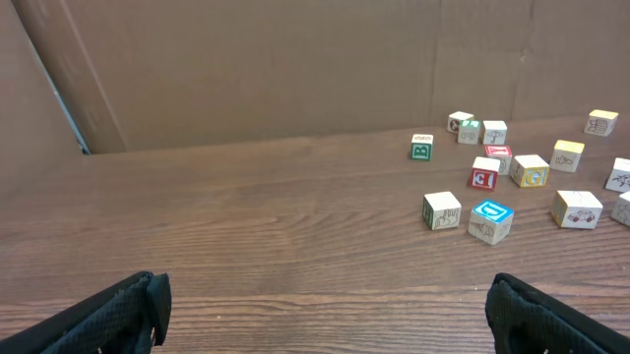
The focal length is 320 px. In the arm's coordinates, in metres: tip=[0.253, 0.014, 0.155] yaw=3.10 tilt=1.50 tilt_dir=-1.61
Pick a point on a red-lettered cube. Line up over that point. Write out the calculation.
Red-lettered cube: at (484, 176)
Where the gripper would land: below the picture
Offset right in the picture ~ 0.201 m
Offset up in the picture ~ 0.286 m
Picture right, in the arm's axes = (cos(yaw), sin(yaw)) = (cos(3.10), sin(3.10)) = (-0.999, 0.042)
Picture up, in the arm's axes = (-sin(yaw), cos(yaw)) = (-0.042, -0.999)
Move = offset right * picture right + offset up * picture up = 0.201 * (-0.999, 0.042) + 0.286 * (-0.042, -0.999) = (-0.213, -0.277) m
Goal = tip + move = (0.253, 0.014) + (-0.213, -0.277) = (0.040, -0.263) m
Length of the move = sqrt((-0.213)**2 + (-0.277)**2) = 0.349 m
Lined up before moving (within 0.02 m)? 0.349 >= 0.02, so no
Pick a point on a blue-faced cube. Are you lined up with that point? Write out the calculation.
Blue-faced cube: at (490, 214)
Where the gripper would land: below the picture
Offset right in the picture ~ 0.166 m
Offset up in the picture ~ 0.196 m
Picture right, in the arm's axes = (cos(yaw), sin(yaw)) = (cos(3.10), sin(3.10)) = (-0.999, 0.042)
Picture up, in the arm's axes = (-sin(yaw), cos(yaw)) = (-0.042, -0.999)
Move = offset right * picture right + offset up * picture up = 0.166 * (-0.999, 0.042) + 0.196 * (-0.042, -0.999) = (-0.174, -0.189) m
Goal = tip + move = (0.253, 0.014) + (-0.174, -0.189) = (0.079, -0.175) m
Length of the move = sqrt((-0.174)**2 + (-0.189)**2) = 0.257 m
Lined up (within 0.02 m)? 0.257 >= 0.02, so no
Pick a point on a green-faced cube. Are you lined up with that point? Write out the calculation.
Green-faced cube: at (423, 139)
Where the gripper would land: below the picture
Offset right in the picture ~ 0.153 m
Offset up in the picture ~ 0.389 m
Picture right, in the arm's axes = (cos(yaw), sin(yaw)) = (cos(3.10), sin(3.10)) = (-0.999, 0.042)
Picture up, in the arm's axes = (-sin(yaw), cos(yaw)) = (-0.042, -0.999)
Move = offset right * picture right + offset up * picture up = 0.153 * (-0.999, 0.042) + 0.389 * (-0.042, -0.999) = (-0.169, -0.382) m
Goal = tip + move = (0.253, 0.014) + (-0.169, -0.382) = (0.084, -0.368) m
Length of the move = sqrt((-0.169)**2 + (-0.382)**2) = 0.418 m
Lined up (within 0.02 m)? 0.418 >= 0.02, so no
